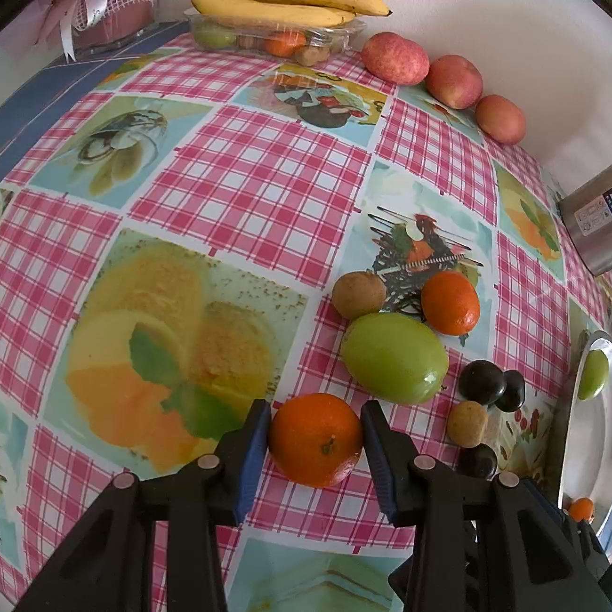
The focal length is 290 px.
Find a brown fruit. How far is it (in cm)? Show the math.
Position in the image: (358, 293)
Endpoints: (332, 303), (384, 284)
Size in the image = sqrt((384 - 332)^2 + (303 - 284)^2) = 55 px
Actual size: about 2.7 cm
Depth = focal length * actual size / size in the image = 290 * 2.7 / 55 = 14.2 cm
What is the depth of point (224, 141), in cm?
15.9
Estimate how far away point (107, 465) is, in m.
0.102
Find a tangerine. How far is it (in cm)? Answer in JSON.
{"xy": [315, 439], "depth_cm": 10.0}
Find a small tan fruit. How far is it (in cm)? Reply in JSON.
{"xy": [467, 422], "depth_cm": 13.2}
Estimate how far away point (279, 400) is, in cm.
13.2
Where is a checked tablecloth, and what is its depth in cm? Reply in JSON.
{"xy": [240, 179], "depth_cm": 15.5}
